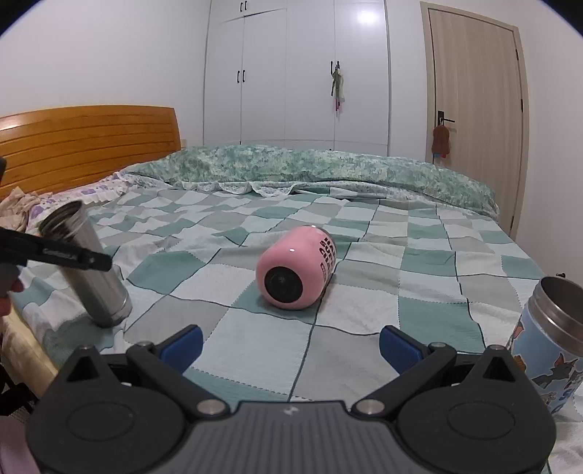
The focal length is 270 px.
| depth of the spot at (510, 280) (m) | 0.33 |
| depth reading for the pink cup (m) | 0.28 |
